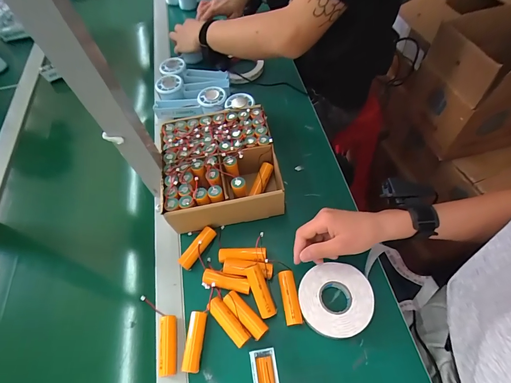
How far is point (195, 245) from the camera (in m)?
0.446
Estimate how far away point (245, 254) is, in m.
0.434
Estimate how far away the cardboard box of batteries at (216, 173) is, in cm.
50.0
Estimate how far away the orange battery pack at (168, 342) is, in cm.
39.1
